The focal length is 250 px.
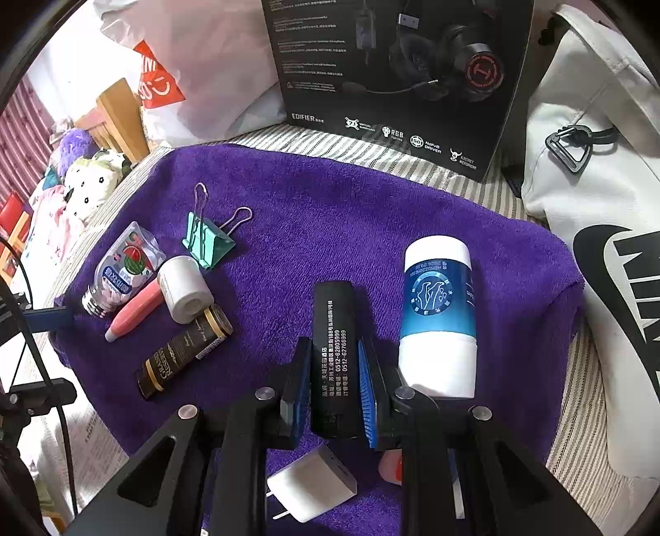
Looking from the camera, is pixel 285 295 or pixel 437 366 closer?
pixel 437 366

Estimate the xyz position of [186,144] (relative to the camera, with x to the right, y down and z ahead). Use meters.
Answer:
(-0.186, -0.169, 0.244)

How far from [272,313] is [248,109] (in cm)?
22.2

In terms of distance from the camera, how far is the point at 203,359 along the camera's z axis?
12.9 centimetres

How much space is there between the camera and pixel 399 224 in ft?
0.475

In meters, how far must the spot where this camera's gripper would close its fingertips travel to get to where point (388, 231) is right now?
0.076

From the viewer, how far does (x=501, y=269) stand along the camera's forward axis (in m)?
0.125

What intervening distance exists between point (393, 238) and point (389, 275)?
0.080ft

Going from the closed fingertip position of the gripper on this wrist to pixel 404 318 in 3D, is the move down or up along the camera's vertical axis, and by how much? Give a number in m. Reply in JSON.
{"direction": "up", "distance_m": 0.020}

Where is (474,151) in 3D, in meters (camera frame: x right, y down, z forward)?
(0.112, -0.103, 0.162)

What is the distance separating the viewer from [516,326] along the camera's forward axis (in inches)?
4.54

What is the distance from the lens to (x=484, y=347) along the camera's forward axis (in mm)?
118

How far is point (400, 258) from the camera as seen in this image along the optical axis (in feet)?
0.474

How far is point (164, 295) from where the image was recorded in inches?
4.88

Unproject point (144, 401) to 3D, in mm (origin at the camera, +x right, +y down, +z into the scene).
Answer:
(-124, 79, 115)

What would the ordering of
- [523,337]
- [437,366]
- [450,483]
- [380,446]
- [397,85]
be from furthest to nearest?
1. [397,85]
2. [523,337]
3. [437,366]
4. [380,446]
5. [450,483]

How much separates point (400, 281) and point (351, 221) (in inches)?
1.97

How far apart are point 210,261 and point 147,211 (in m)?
0.101

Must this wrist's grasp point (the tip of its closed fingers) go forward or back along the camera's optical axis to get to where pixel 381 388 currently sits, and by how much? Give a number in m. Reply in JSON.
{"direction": "back", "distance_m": 0.048}

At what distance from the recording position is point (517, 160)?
0.168 m

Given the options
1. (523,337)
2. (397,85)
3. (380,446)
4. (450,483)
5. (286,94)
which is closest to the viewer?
(450,483)

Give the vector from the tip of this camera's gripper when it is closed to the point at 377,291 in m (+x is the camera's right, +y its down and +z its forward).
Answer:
(0.022, -0.031, 0.009)

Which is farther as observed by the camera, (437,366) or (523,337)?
(523,337)

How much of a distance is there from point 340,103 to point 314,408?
0.232 m

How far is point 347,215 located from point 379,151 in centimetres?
9.7

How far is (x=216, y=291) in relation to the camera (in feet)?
0.485

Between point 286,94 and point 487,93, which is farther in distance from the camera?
point 286,94
